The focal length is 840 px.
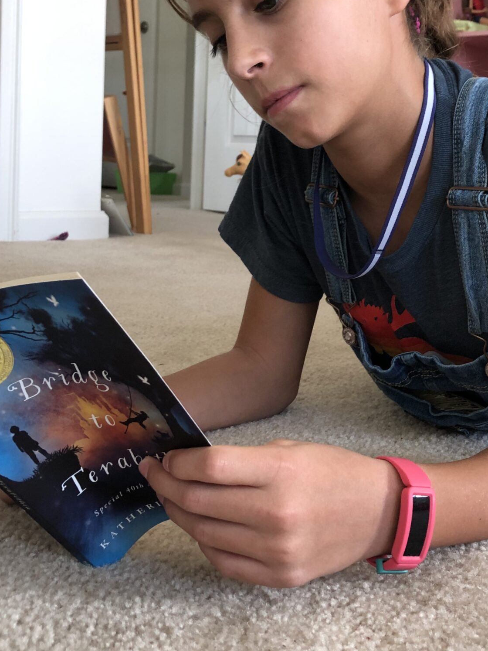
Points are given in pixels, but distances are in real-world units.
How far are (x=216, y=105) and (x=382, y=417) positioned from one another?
2598mm

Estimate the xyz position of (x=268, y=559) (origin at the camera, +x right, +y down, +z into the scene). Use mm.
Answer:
(14, 126, 467)

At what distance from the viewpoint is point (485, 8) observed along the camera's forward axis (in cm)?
263

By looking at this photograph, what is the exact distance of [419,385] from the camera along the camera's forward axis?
80cm

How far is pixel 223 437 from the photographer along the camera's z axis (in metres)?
0.80

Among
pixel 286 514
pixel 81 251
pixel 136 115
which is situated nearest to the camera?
pixel 286 514

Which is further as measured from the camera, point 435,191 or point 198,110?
point 198,110

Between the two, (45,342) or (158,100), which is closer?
(45,342)

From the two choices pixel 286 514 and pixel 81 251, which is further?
pixel 81 251

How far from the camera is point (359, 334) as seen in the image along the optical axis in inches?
31.4

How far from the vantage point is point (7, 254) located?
200 cm

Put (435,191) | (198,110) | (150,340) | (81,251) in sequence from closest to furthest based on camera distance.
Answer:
(435,191) → (150,340) → (81,251) → (198,110)

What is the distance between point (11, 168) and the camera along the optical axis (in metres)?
2.28

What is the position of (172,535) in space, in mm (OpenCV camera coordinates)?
(-49, 144, 597)

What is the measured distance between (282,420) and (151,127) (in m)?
4.02

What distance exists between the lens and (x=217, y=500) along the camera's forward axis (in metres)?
0.46

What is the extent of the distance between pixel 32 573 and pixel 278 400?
36cm

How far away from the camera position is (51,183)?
2.36m

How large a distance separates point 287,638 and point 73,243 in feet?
6.27

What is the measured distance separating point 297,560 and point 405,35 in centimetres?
45

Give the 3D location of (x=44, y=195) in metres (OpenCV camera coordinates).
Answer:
(-0.56, -0.36, 2.35)

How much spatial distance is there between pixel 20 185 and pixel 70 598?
6.37ft

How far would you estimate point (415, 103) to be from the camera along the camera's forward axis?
67 centimetres
